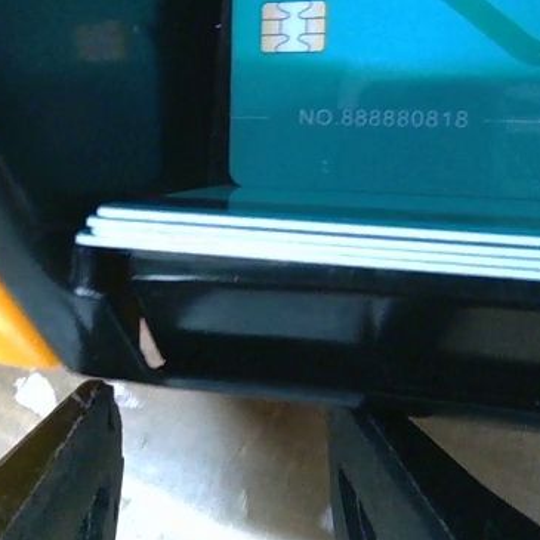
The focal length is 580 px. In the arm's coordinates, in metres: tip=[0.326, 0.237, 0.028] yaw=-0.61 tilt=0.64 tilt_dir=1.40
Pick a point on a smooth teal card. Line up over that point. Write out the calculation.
Smooth teal card: pixel (460, 27)
Where the gripper would land: (249, 394)
Error right in the image ≈ 0.040 m
Error up in the image ≈ 0.057 m
Image right, in the arm's axes = (cos(yaw), sin(yaw)) = (cos(-0.61), sin(-0.61)) = (0.820, -0.573)
Image up, in the arm's axes = (-sin(yaw), cos(yaw)) = (0.573, 0.820)
Move = error right · image right + error up · image up = 0.040 · (0.820, -0.573) + 0.057 · (0.573, 0.820) = (0.065, 0.024) m
New position = tip + move = (0.326, 0.237) + (0.065, 0.024) = (0.391, 0.261) m
Length of the move = √(0.065² + 0.024²) = 0.069 m
Lined up to begin with (within 0.02 m)? 0.069 ≥ 0.02, so no
